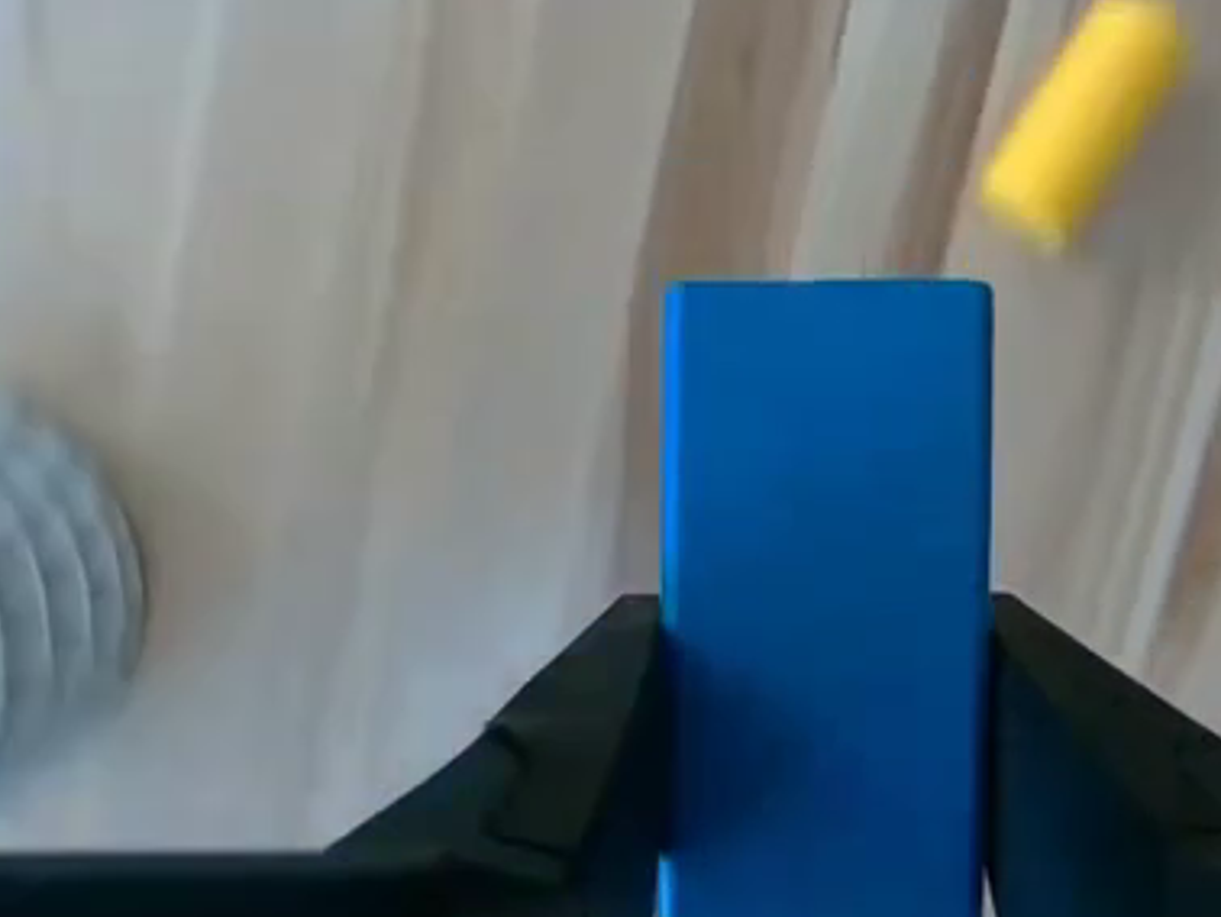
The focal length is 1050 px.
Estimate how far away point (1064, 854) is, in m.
0.077
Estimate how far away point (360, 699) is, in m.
0.320
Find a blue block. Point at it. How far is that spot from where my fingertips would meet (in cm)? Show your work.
Where the fingertips would meet: at (815, 654), depth ≈ 11.0 cm
Blue block: at (828, 376), depth ≈ 9.2 cm
Ahead = object depth − fingertip depth = 9.2 − 11.0 = -1.8 cm
Right of the fingertips ≈ 0.0 cm
Down from the fingertips ≈ -2.7 cm
Distance = √(ahead² + right² + down²) = √((-1.8)² + 0.0² + (-2.7)²) = 3.2 cm
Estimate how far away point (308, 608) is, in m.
0.317
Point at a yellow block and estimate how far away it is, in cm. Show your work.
Pixel: (1109, 85)
Edge pixels: (1045, 82), (1136, 143)
Apparent size = √((1136 − 1045)² + (143 − 82)²) = 110 px
Real size ≈ 2.9 cm
Distance from the camera = focal length × real size / apparent size = 1050 × 2.9 / 110 = 27.7 cm
